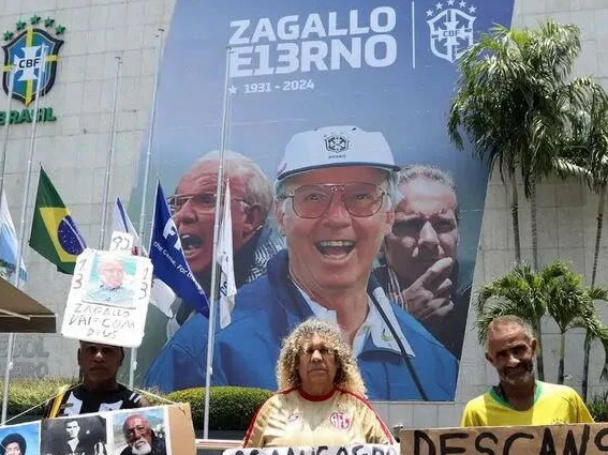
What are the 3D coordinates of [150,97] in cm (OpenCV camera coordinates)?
(-473, -400, 2288)

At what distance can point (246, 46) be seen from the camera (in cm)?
2209

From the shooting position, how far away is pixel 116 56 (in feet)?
77.9

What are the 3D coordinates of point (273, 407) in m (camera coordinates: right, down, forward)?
(-0.14, 0.86, 3.47)

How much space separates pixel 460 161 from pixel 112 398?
17.2 meters

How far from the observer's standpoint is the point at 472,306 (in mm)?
18854

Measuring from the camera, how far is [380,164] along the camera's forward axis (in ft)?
65.9

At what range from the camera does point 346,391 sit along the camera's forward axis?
3.46m

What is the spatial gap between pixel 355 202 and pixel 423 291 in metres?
3.01

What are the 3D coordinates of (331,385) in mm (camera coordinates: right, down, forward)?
(130, 740, 3407)

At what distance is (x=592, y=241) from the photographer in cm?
1925

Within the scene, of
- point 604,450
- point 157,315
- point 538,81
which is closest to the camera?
point 604,450

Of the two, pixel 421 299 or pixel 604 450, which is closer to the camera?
pixel 604 450

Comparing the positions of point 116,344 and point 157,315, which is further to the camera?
point 157,315

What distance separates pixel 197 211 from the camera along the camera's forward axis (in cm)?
2109

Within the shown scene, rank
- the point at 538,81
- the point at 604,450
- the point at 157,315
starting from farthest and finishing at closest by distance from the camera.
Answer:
the point at 157,315 → the point at 538,81 → the point at 604,450

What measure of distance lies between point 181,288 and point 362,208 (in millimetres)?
6718

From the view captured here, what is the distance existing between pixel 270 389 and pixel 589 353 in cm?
809

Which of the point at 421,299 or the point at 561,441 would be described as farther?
the point at 421,299

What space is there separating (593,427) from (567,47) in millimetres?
16513

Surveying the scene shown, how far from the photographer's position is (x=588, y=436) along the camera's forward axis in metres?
3.17

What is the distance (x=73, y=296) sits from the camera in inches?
162

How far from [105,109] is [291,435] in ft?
70.3
